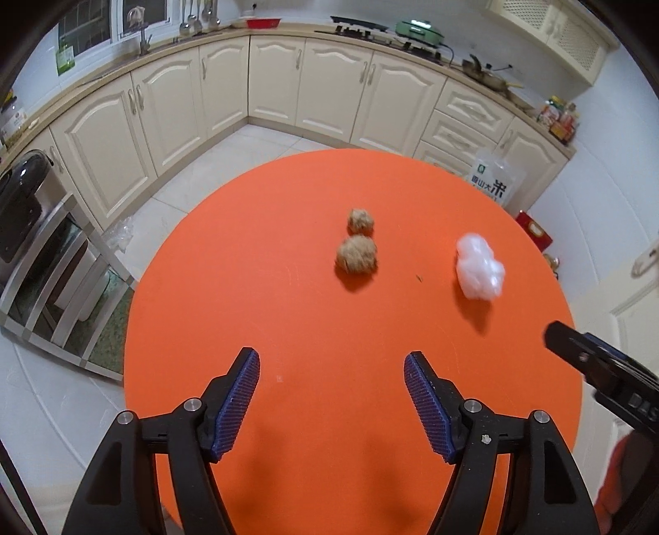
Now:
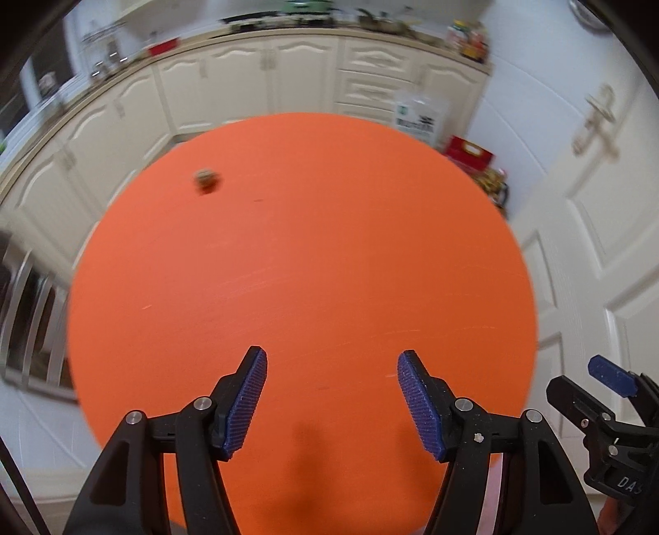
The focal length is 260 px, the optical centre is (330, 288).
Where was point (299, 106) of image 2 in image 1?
[383, 130]
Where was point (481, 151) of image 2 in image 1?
[541, 233]
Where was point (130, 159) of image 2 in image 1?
[199, 126]
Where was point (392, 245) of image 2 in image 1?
[506, 358]
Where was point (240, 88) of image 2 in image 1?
[331, 93]
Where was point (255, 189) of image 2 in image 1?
[407, 264]
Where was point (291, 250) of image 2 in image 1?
[440, 348]
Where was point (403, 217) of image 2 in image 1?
[515, 331]
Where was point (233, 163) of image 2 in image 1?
[379, 216]
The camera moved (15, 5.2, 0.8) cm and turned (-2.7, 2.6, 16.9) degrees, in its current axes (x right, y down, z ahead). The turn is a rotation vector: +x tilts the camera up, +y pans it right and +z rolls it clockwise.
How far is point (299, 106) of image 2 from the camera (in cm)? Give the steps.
Match in image 1: (383, 130)
Lens distortion: too large to triangulate
Depth ≈ 128.7 cm
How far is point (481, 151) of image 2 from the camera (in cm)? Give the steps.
Match in image 1: (541, 233)
Lens distortion: too large to triangulate
Depth ≈ 96.1 cm
